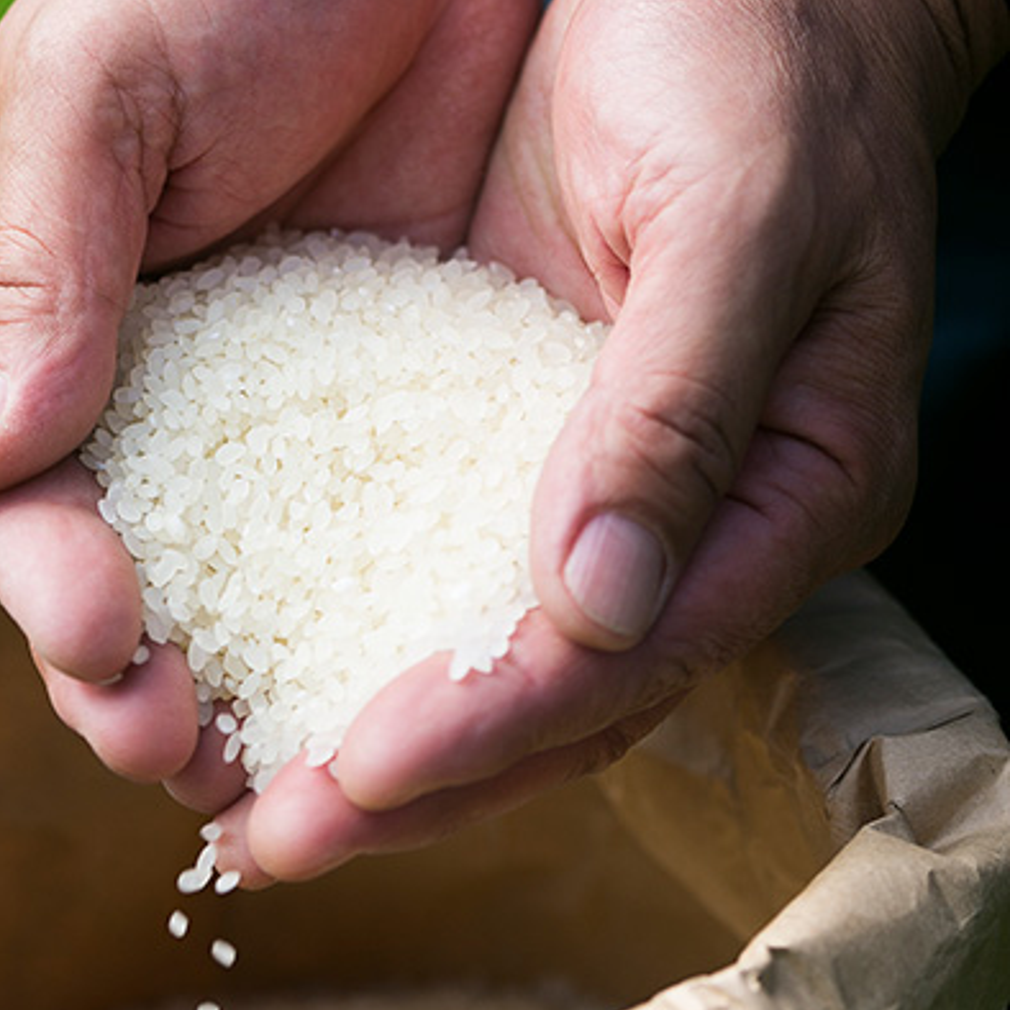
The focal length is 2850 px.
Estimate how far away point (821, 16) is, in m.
0.508
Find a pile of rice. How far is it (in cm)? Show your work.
Location: (334, 470)
Opposite edges: (226, 742), (431, 249)
Size in the image = sqrt((431 - 226)^2 + (742 - 249)^2) = 534 px
Physical size: about 9.8 cm
Distance from the camera = focal length * physical size / size in the image = 2850 * 9.8 / 534 = 52.3 cm
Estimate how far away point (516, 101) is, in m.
0.598
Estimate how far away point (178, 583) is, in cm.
51.1
